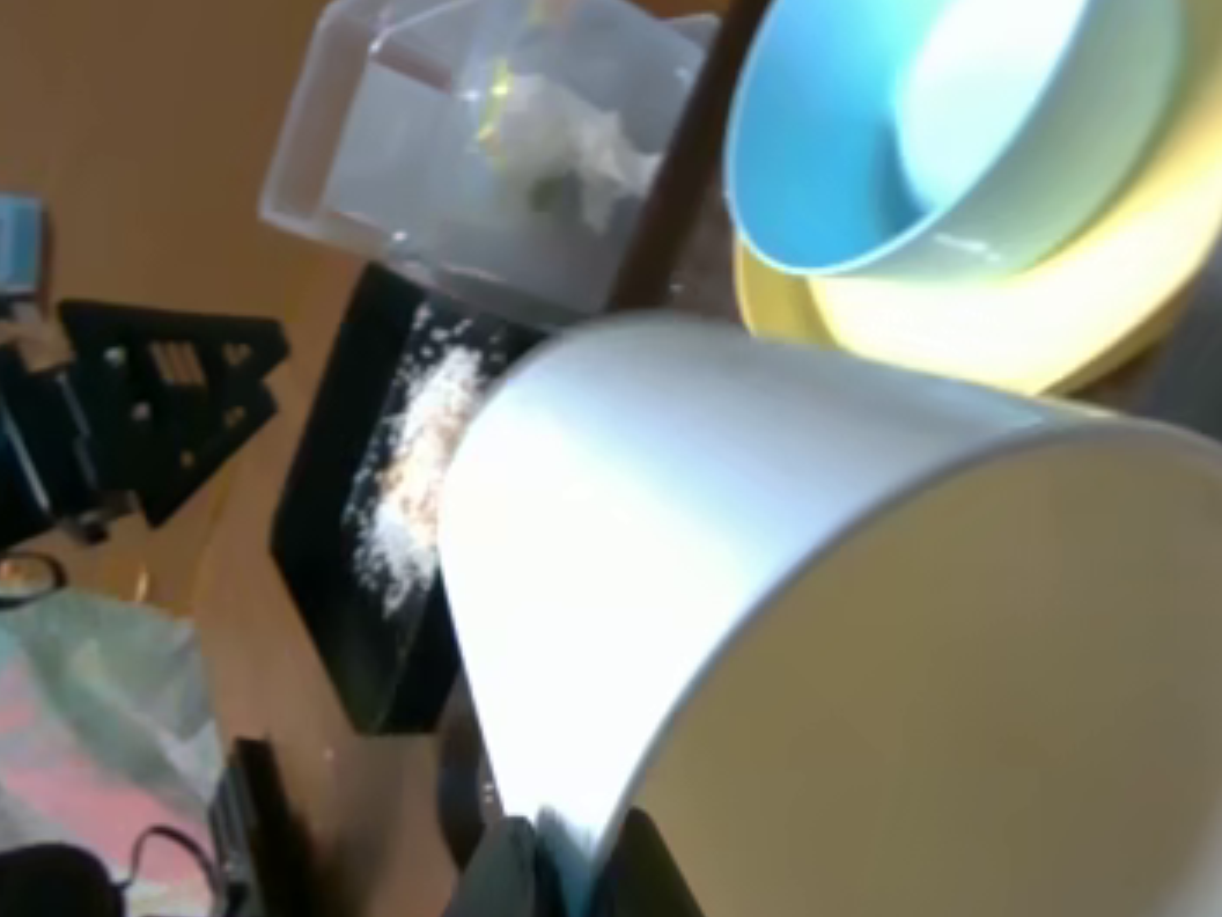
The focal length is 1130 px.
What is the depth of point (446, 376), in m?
0.61
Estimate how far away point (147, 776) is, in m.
1.13
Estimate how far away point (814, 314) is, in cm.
33.7
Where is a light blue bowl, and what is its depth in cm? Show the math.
Pixel: (959, 71)
Opposite edges: (741, 79), (1171, 79)
Apparent span = 1171 − 741 = 430 px
True span ≈ 11.2 cm
Depth = focal length × true span ÷ apparent span = 1130 × 11.2 ÷ 430 = 29.4 cm
